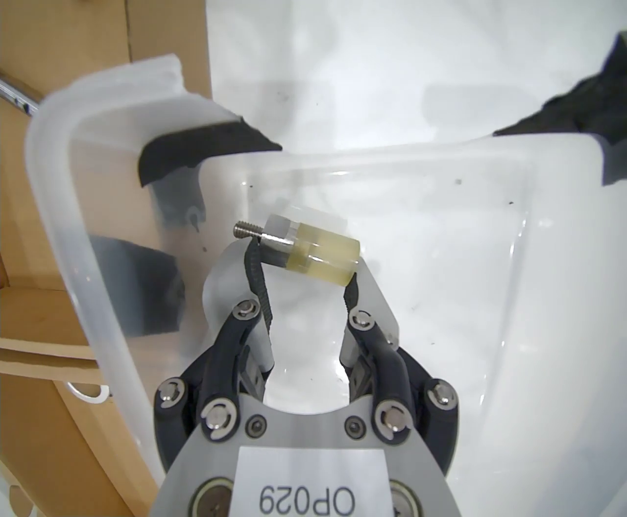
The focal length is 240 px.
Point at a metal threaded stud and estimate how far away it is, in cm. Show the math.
Pixel: (242, 228)
Endpoints: (233, 229), (262, 229)
Size in the image = 262 - 233 = 29 px
Actual size ≈ 1.5 cm
Distance from the camera = focal length · actual size / size in the image = 240 · 1.5 / 29 = 12.4 cm
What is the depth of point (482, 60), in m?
0.113
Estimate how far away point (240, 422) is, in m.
0.060
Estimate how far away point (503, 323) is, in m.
0.154
